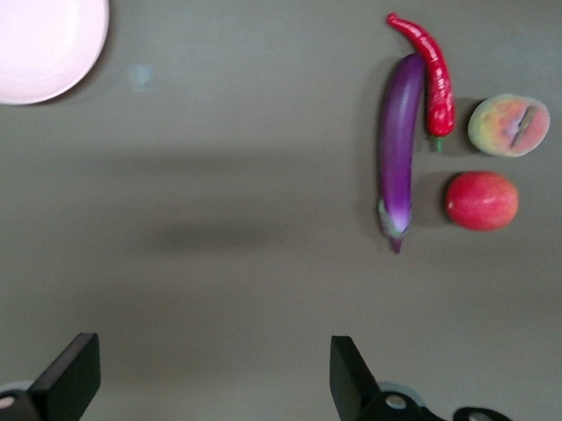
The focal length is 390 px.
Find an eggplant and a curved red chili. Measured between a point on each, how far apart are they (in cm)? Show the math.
Eggplant: pixel (405, 89), depth ≈ 45.2 cm
Curved red chili: pixel (438, 93), depth ≈ 46.9 cm
Difference in the image plane ≈ 4.7 cm
Depth difference = 46.9 - 45.2 = 1.7 cm
Total distance = sqrt(difference in the image plane^2 + depth difference^2) = sqrt(4.7^2 + 1.7^2) = 5.0 cm
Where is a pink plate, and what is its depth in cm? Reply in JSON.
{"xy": [11, 18], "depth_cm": 41.6}
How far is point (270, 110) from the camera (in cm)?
47.3
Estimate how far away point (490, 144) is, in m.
0.466
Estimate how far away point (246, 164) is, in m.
0.486
